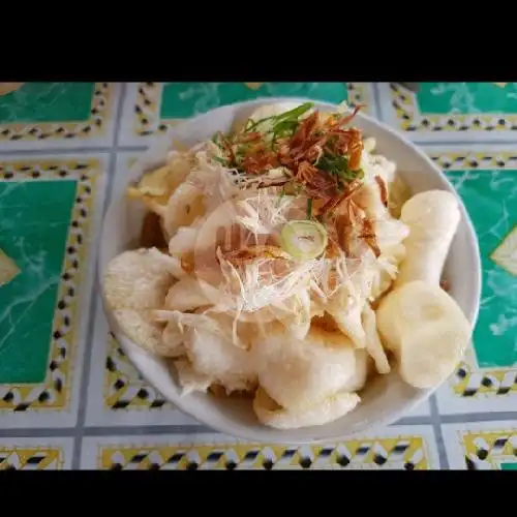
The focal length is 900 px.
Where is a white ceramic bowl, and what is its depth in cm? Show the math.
Position in the image: (378, 390)
Opposite edges: (99, 263), (475, 309)
Span in pixels = √((475 − 99)² + (309 − 263)²) = 379 px
Actual span ≈ 17.0 cm
Distance from the camera = focal length × actual span / span in pixels = 900 × 17.0 / 379 = 40.4 cm
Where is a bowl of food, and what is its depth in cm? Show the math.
Position in the image: (289, 272)
Opposite edges: (102, 235), (478, 306)
Span in pixels = √((478 − 102)² + (306 − 235)²) = 383 px
Actual span ≈ 16.5 cm
Distance from the camera = focal length × actual span / span in pixels = 900 × 16.5 / 383 = 38.8 cm
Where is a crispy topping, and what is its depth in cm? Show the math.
Position in the image: (383, 190)
Opposite edges: (378, 176), (387, 207)
Span in pixels = √((387 − 378)² + (207 − 176)²) = 32 px
Actual span ≈ 1.4 cm
Distance from the camera = focal length × actual span / span in pixels = 900 × 1.4 / 32 = 39.4 cm
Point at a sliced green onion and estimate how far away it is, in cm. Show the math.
Position in the image: (304, 239)
Opposite edges: (280, 236), (326, 242)
Span in pixels = √((326 − 280)² + (242 − 236)²) = 46 px
Actual span ≈ 1.9 cm
Distance from the camera = focal length × actual span / span in pixels = 900 × 1.9 / 46 = 37.2 cm
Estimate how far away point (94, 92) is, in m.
0.560
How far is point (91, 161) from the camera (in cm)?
52.9
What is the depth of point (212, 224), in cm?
39.3
